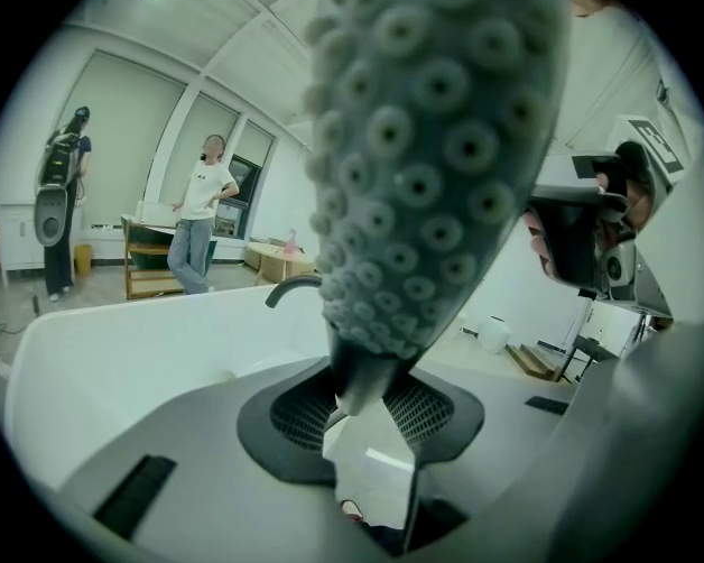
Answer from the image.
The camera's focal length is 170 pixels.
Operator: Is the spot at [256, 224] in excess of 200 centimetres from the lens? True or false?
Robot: True.
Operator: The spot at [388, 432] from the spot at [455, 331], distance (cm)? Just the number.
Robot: 227
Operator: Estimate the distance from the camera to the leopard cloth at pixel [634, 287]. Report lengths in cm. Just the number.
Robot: Not visible.
